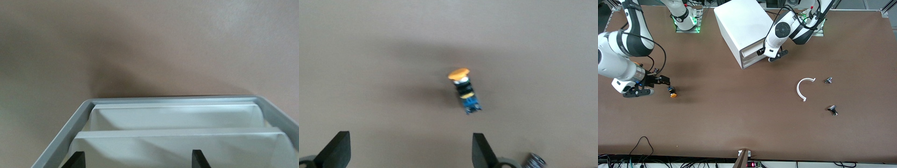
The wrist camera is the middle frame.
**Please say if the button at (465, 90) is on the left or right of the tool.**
Right

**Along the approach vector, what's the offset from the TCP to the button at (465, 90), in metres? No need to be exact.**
0.21 m

